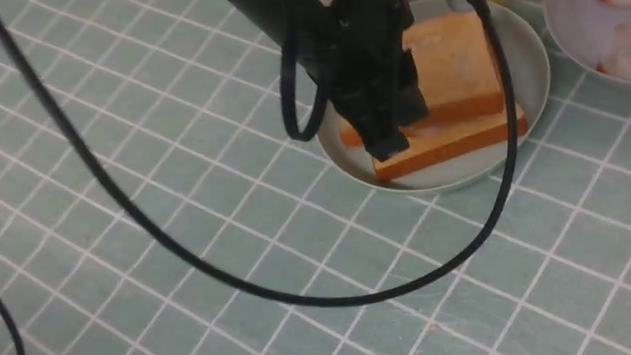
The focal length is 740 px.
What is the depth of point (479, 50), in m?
0.547
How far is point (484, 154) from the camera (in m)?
0.556
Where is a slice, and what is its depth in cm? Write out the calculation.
Pixel: (440, 142)
Edge pixels: (373, 165), (506, 118)
Size in the image = sqrt((506 - 373)^2 + (165 - 118)^2) = 141 px
Physical size: about 10.2 cm
Depth = focal length * physical size / size in the image = 740 * 10.2 / 141 = 53.5 cm
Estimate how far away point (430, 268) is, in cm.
53.0
